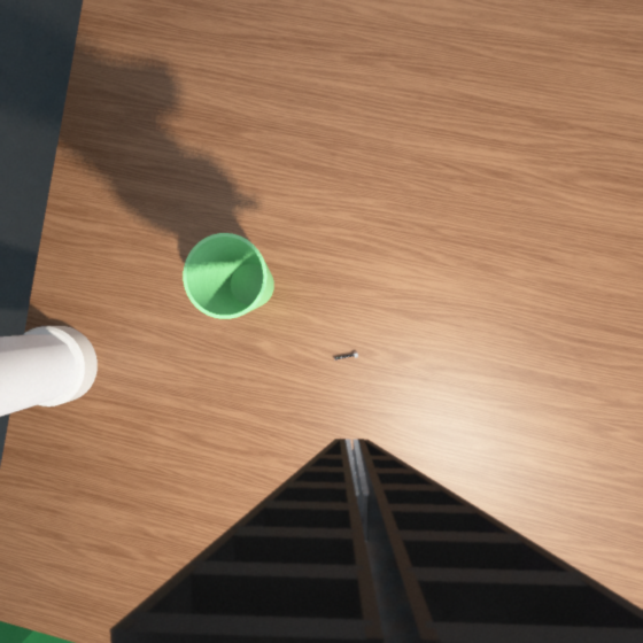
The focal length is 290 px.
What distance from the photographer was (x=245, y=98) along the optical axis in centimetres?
32.4

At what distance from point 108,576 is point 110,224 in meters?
0.417

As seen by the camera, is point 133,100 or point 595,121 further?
point 133,100

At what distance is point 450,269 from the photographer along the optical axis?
1.040ft

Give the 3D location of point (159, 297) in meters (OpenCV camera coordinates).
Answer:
(-0.187, -0.027, 0.337)

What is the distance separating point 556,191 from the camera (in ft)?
1.012

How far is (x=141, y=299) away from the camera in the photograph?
0.338m

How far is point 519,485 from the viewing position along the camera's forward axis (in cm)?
31.9

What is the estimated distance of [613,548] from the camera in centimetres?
31.6

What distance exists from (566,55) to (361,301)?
1.084ft

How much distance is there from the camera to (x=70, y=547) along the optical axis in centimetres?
35.2

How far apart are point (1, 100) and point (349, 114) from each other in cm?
46.0

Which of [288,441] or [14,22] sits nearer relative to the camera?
[288,441]

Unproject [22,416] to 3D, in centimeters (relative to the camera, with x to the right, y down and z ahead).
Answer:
(-35.8, 11.3, 35.0)

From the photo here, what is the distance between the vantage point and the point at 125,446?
1.129 ft

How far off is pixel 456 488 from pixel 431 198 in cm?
31.9

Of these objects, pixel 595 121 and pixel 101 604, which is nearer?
pixel 595 121
